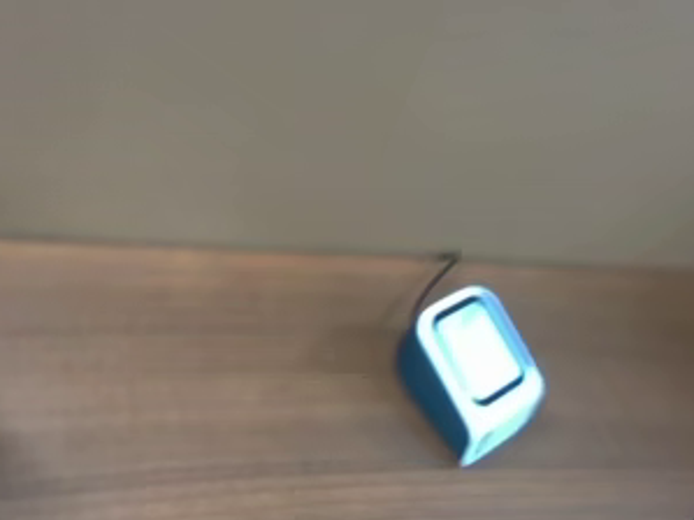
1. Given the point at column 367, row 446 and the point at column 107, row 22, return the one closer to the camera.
The point at column 107, row 22, it seems.
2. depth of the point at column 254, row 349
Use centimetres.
It's about 65 cm away.
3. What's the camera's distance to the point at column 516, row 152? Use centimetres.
About 68 cm from the camera.
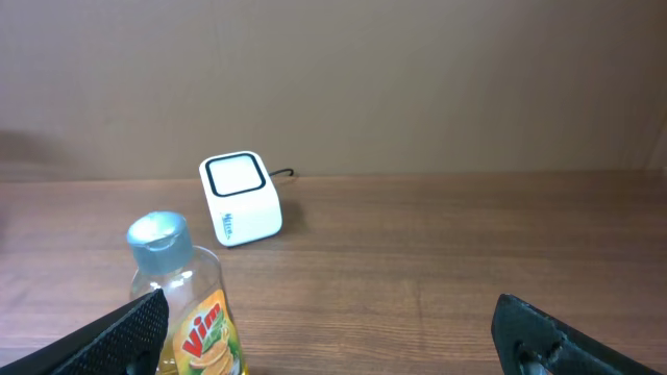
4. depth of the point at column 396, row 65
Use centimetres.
It's about 54 cm away.
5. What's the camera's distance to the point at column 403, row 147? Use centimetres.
About 60 cm from the camera.
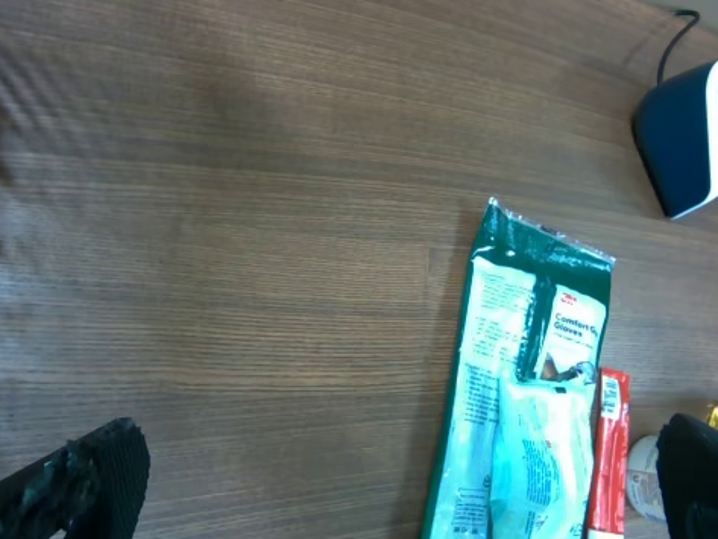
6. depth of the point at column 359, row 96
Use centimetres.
It's about 35 cm away.
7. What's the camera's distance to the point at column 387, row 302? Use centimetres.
About 33 cm from the camera.
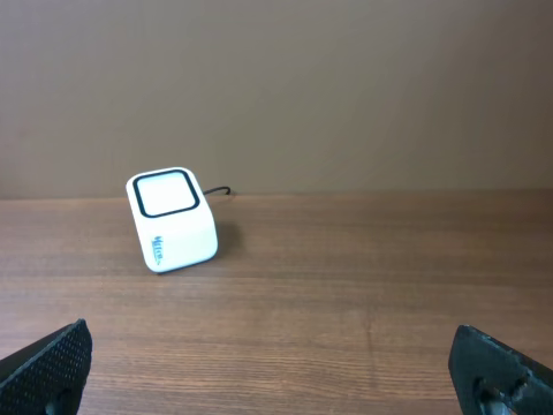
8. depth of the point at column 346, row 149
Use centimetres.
It's about 59 cm away.
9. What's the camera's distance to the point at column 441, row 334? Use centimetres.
About 34 cm from the camera.
